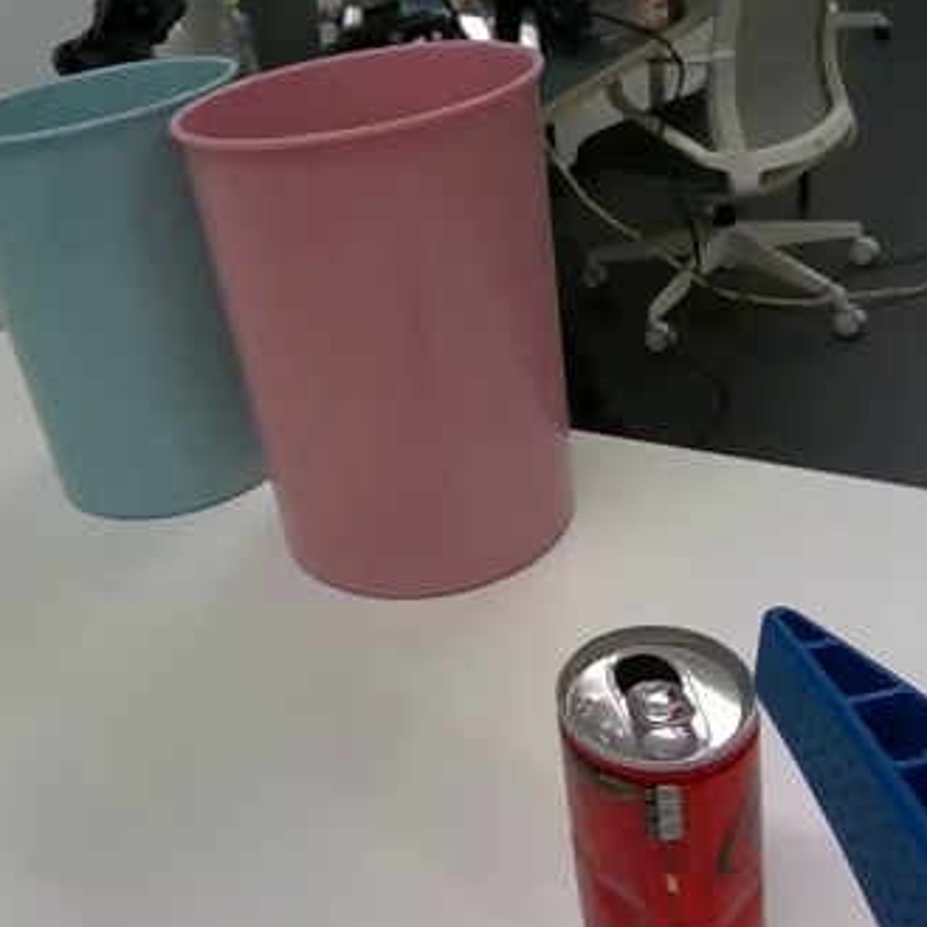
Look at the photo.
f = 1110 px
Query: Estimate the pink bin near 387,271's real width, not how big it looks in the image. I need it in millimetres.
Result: 143 millimeters.
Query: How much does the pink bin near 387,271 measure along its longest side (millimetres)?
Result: 267 millimeters.
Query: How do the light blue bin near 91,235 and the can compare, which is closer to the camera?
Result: The can.
